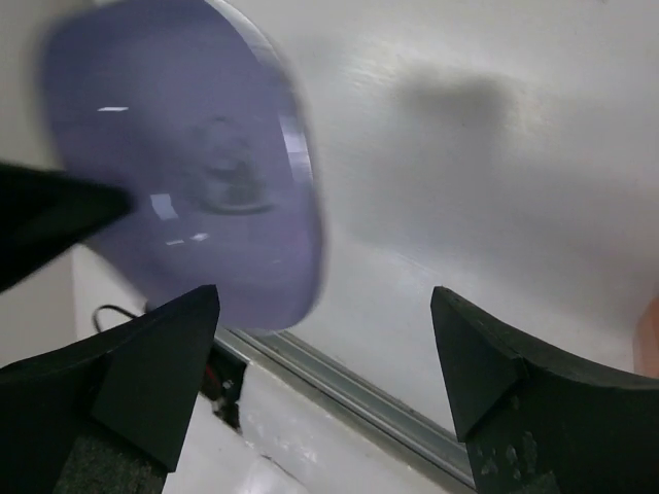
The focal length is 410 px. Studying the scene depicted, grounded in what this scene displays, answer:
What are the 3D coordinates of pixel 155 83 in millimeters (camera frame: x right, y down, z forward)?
(-84, -74, 185)

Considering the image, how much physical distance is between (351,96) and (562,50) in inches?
6.54

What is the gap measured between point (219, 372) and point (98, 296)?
0.28m

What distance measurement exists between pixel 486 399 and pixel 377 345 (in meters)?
0.33

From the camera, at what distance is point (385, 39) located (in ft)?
1.09

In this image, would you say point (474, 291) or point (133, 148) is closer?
point (133, 148)

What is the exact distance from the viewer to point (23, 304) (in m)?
0.65

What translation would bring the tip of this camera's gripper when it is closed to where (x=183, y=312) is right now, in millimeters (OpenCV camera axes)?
(-39, 1, -32)

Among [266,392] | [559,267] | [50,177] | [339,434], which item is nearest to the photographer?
[50,177]

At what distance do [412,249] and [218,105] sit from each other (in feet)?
0.76

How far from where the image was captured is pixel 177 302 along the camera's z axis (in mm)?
123

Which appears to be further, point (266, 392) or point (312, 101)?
point (266, 392)

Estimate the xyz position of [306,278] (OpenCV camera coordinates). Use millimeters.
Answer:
(-15, 16, 194)

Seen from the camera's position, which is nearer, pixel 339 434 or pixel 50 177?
pixel 50 177

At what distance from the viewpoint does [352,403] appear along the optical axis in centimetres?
46.0

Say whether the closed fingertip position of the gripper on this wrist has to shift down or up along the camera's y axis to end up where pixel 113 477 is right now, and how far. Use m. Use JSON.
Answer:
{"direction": "down", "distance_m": 0.030}

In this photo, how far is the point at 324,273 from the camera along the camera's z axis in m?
0.43

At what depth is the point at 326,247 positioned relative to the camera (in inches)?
16.44

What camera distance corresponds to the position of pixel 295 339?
1.569ft

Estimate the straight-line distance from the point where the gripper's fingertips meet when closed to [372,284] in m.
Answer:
0.26

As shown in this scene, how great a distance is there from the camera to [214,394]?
0.57 m

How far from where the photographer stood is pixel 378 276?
0.40m

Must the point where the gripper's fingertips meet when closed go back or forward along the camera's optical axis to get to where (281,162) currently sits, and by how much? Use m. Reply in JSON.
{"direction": "forward", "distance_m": 0.032}

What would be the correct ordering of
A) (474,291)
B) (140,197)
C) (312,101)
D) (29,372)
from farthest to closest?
(312,101)
(474,291)
(140,197)
(29,372)

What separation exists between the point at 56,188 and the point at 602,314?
14.25 inches

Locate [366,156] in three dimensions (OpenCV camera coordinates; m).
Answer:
(0.025, -0.079, 0.368)

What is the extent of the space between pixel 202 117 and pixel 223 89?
20 millimetres
